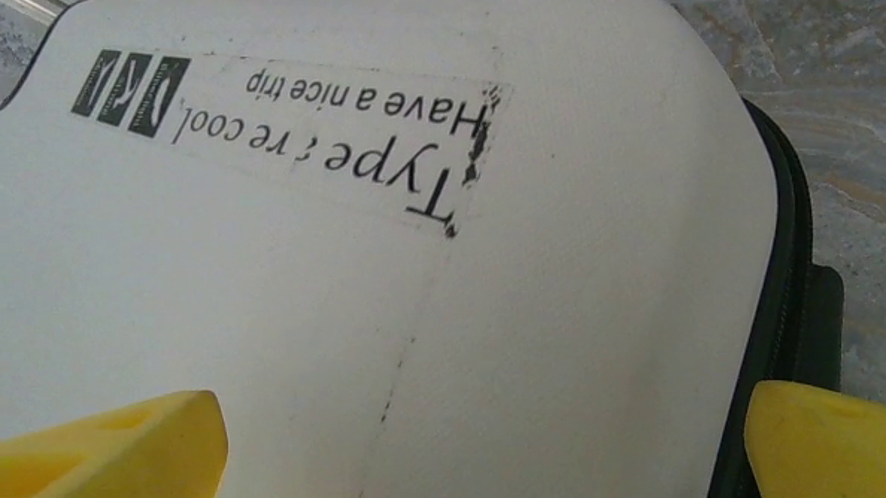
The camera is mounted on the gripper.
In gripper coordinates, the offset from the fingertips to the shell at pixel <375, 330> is 0.020 meters left, 0.003 meters up and 0.017 meters forward.
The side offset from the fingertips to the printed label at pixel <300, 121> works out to 0.044 meters left.
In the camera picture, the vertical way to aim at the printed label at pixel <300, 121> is up.
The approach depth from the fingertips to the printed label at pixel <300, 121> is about 0.066 meters.
